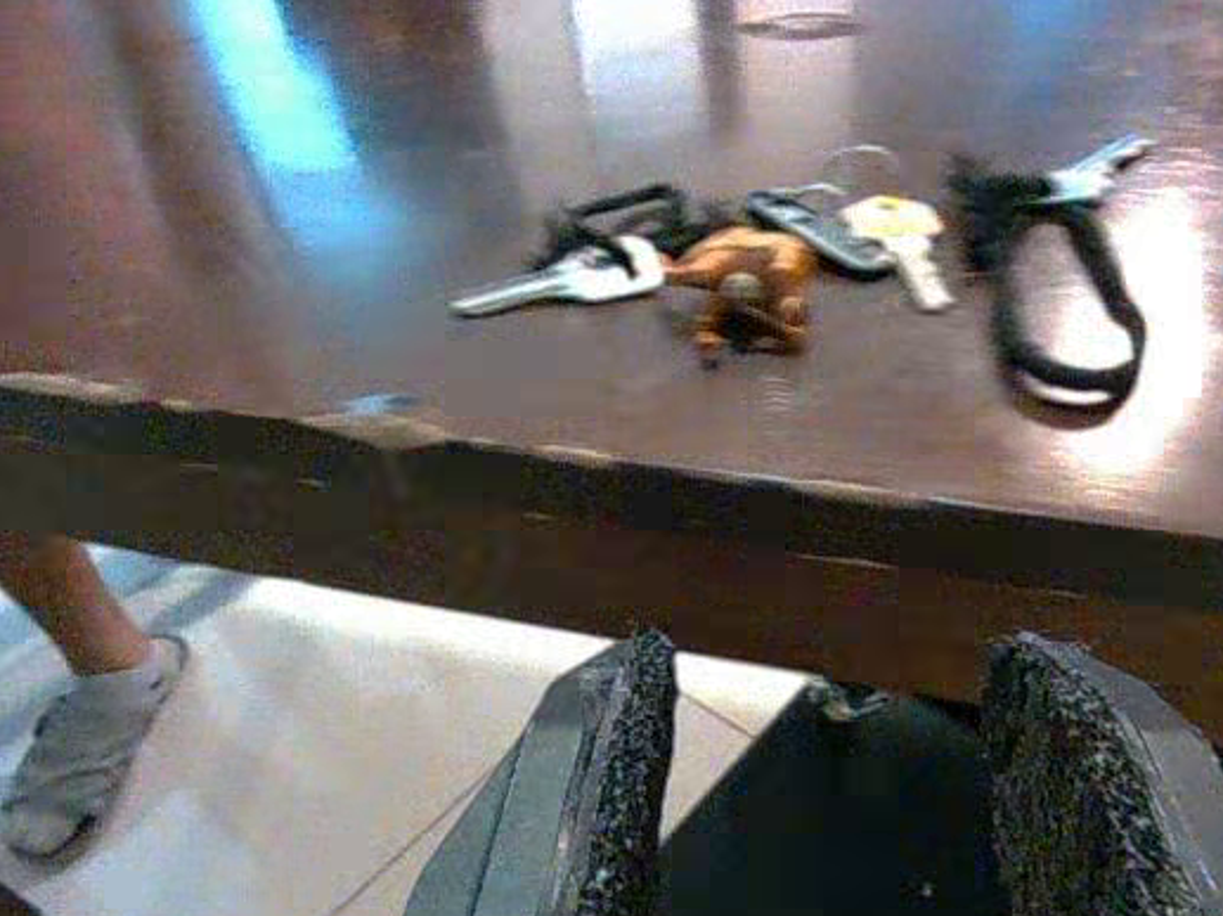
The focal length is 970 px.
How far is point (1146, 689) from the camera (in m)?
0.092
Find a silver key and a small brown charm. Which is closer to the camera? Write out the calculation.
Silver key: pixel (587, 278), depth ≈ 22.6 cm
Small brown charm: pixel (755, 273), depth ≈ 20.5 cm
Depths: 20.5 < 22.6
Closer: small brown charm
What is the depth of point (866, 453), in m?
0.175
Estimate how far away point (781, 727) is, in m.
1.019
